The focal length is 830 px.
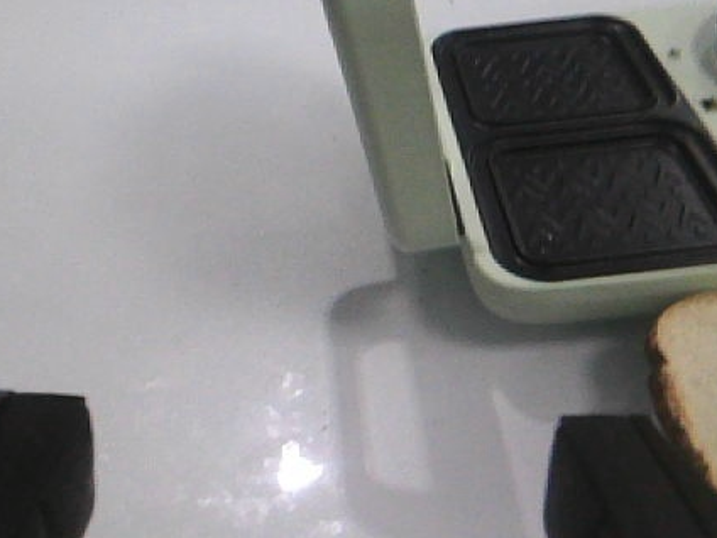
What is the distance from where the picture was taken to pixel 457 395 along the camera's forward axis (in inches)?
17.14

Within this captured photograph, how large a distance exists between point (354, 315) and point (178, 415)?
0.373ft

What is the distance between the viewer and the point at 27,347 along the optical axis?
1.569ft

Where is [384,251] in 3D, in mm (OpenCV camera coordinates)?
(16, -11, 515)

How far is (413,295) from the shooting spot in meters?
0.487

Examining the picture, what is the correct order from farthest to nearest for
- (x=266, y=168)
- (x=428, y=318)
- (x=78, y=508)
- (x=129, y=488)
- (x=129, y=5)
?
(x=129, y=5) > (x=266, y=168) > (x=428, y=318) > (x=129, y=488) > (x=78, y=508)

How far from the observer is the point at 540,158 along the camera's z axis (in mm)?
479

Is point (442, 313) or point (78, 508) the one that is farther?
point (442, 313)

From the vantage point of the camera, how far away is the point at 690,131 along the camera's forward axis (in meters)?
0.479

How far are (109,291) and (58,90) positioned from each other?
9.81 inches

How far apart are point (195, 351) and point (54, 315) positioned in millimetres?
95

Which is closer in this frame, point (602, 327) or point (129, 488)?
point (129, 488)

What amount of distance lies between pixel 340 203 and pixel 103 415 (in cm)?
20.5

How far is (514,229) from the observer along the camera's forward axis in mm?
436

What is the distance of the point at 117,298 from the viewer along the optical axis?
501 mm

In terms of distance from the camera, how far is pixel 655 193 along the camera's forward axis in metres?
0.451

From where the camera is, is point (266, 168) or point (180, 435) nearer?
point (180, 435)

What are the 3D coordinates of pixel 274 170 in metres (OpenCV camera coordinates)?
(-0.059, -0.069, 0.582)

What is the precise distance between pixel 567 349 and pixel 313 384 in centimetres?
13.7

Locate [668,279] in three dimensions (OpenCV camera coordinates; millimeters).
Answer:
(148, 5, 404)

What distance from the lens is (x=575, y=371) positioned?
441mm

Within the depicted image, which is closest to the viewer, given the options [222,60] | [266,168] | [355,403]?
[355,403]

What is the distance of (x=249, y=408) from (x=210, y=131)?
0.852 ft
